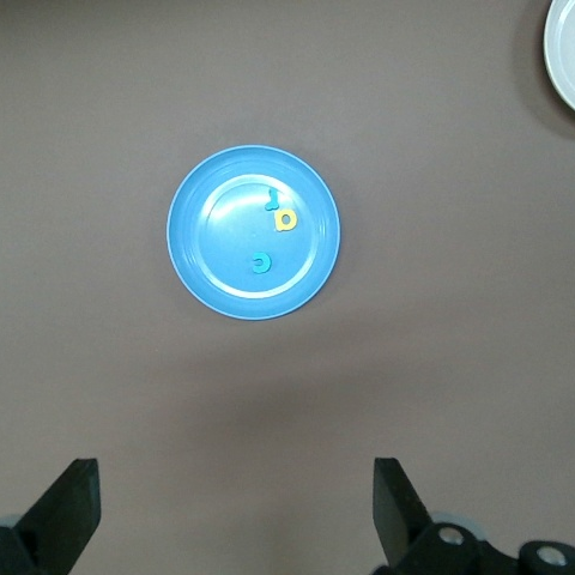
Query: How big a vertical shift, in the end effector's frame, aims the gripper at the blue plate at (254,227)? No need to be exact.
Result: 106 mm up.
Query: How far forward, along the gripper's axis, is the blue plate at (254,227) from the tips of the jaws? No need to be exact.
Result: 393 mm.
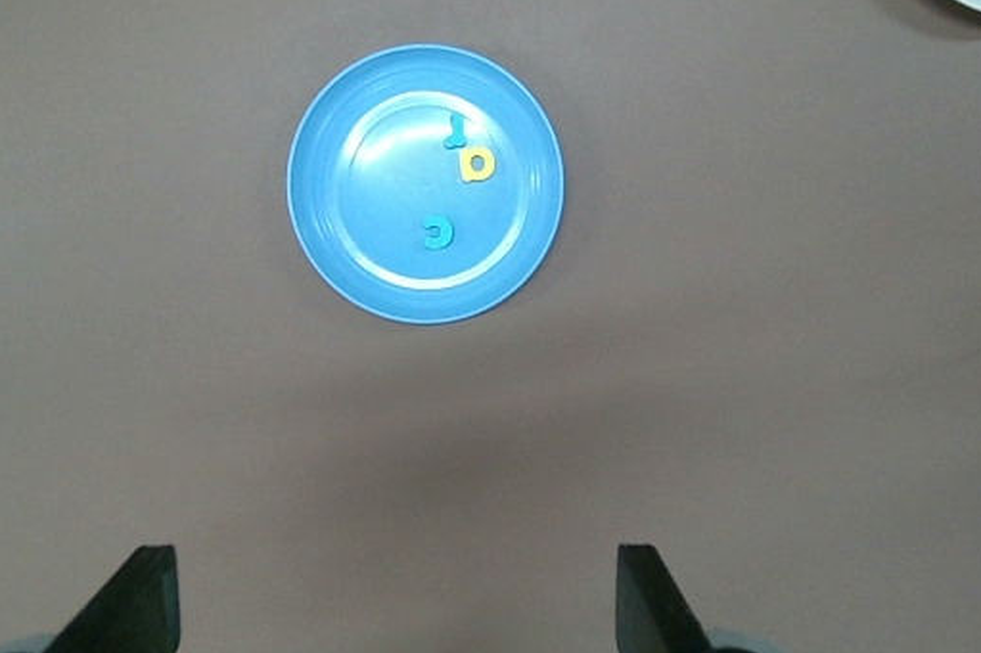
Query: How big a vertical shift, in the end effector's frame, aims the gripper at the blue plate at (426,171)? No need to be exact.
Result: 108 mm up.
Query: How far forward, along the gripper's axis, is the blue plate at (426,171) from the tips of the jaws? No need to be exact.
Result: 393 mm.
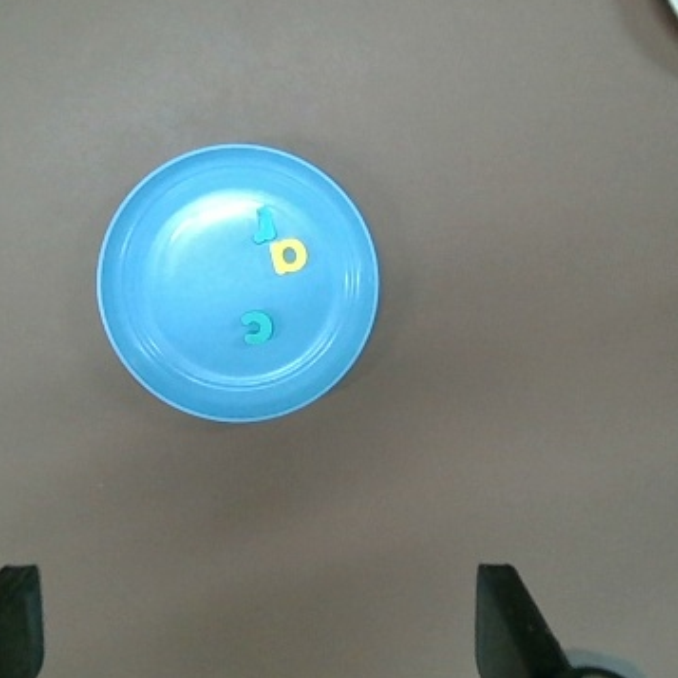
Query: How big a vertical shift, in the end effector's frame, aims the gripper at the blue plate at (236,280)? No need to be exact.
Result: 46 mm up.
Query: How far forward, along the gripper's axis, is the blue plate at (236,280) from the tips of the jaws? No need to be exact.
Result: 379 mm.
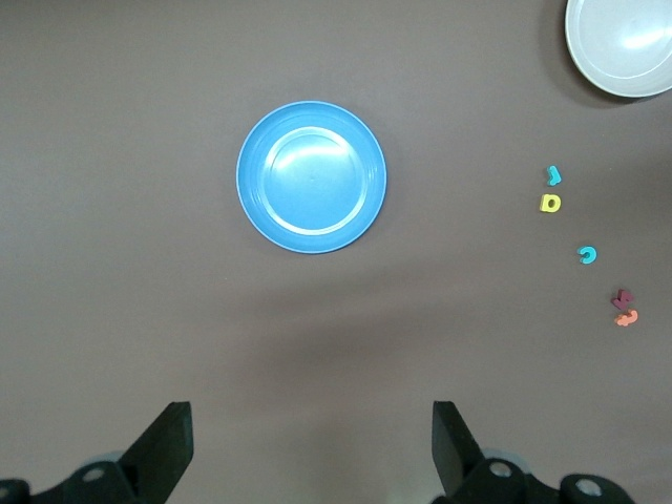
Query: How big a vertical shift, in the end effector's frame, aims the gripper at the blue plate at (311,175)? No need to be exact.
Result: 137 mm up.
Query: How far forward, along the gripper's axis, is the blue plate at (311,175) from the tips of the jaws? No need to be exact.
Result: 402 mm.
